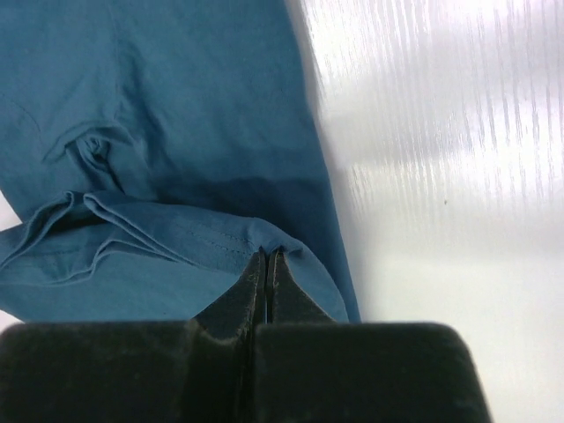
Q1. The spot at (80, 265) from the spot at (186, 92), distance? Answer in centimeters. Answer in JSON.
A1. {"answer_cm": 13.4}

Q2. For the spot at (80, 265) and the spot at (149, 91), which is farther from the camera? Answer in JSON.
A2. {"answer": "spot at (80, 265)"}

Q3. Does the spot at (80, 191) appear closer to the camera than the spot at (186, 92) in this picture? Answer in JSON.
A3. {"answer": false}

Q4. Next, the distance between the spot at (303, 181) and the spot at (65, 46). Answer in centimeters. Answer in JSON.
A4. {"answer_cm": 15.2}

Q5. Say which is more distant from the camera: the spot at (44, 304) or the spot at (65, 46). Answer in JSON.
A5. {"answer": "spot at (44, 304)"}

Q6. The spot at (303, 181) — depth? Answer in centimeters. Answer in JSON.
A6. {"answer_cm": 18.5}

